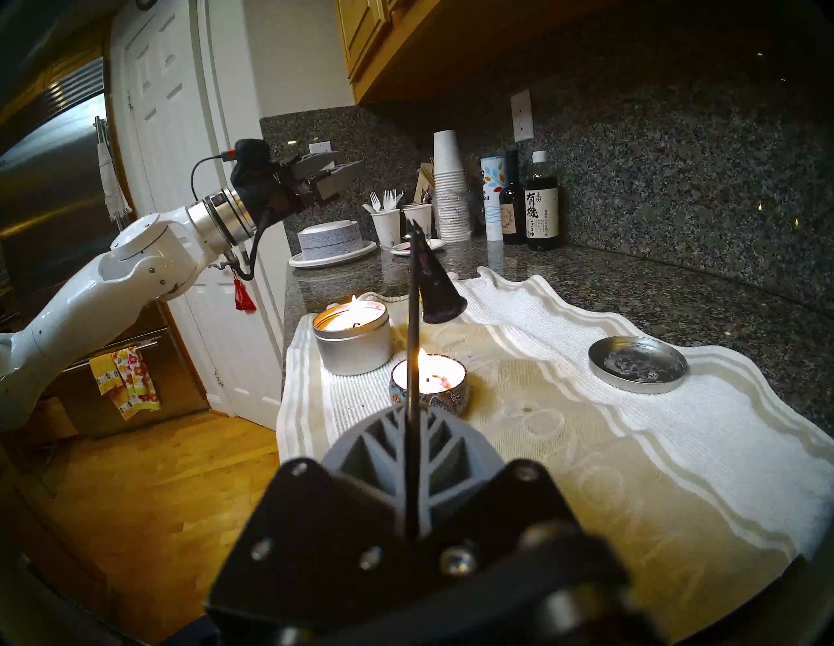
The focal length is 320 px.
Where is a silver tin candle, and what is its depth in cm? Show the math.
Position in the image: (352, 333)
Endpoints: (318, 348), (390, 327)
Size in pixels = √((390 - 318)² + (348 - 327)²) = 75 px
Physical size ≈ 7.5 cm
Depth = focal length × physical size / size in pixels = 320 × 7.5 / 75 = 32.0 cm
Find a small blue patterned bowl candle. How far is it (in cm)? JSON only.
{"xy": [450, 371], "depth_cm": 25.7}
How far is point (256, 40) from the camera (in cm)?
80.1
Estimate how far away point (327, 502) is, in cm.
6.5
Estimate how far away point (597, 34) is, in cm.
44.2
